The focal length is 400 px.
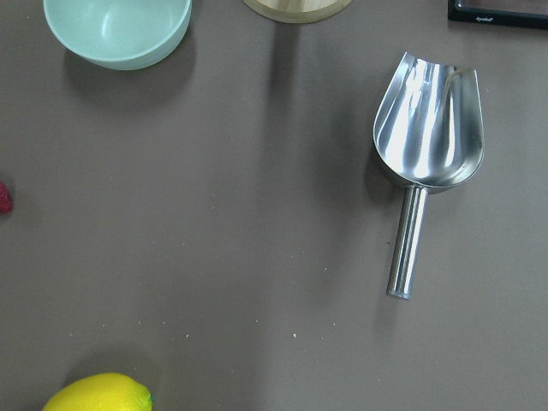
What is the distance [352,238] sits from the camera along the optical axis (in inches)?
14.60

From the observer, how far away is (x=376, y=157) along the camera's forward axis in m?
0.35

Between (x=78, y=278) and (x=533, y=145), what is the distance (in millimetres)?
452

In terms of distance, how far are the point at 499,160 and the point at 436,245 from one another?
10.5 cm

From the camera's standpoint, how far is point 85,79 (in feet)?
1.32

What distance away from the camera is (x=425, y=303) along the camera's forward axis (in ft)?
1.18

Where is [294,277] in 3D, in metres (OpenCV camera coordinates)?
(0.018, 0.068, 0.366)

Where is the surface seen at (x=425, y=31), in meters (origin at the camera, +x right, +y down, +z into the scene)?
(0.153, -0.177, 0.404)

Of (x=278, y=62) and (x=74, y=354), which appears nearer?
(x=74, y=354)

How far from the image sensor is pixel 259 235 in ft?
1.22

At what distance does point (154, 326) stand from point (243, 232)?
0.386 feet

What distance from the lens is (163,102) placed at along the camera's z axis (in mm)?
396

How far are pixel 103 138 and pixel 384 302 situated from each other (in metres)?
0.31

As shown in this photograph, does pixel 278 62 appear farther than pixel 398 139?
Yes

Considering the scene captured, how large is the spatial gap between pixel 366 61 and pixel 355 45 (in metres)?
0.02

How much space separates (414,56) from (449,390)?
31.9 centimetres

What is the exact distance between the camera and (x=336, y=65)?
0.40m

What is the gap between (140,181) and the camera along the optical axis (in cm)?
38.3

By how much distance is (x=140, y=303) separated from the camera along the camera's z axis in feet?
1.20

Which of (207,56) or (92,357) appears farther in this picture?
(207,56)

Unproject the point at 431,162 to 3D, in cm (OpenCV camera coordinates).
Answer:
(14.1, -3.8, 35.5)
